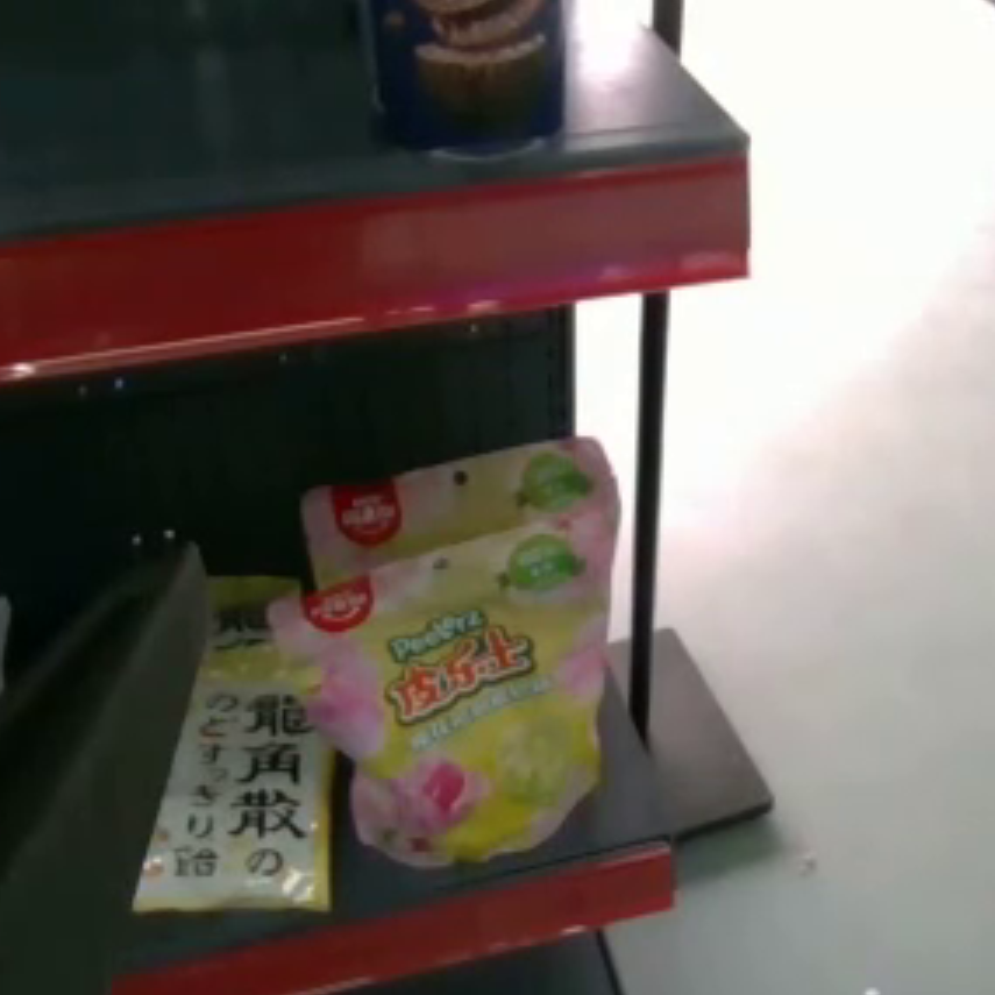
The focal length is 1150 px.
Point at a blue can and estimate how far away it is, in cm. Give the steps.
Pixel: (469, 50)
Endpoints: (375, 73), (563, 73)
Apparent size = 563 − 375 = 188 px
Physical size ≈ 6.0 cm
Distance = focal length × physical size / apparent size = 1150 × 6.0 / 188 = 36.7 cm
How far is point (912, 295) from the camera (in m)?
2.212
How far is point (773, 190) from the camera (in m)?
2.481
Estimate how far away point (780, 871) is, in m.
1.331
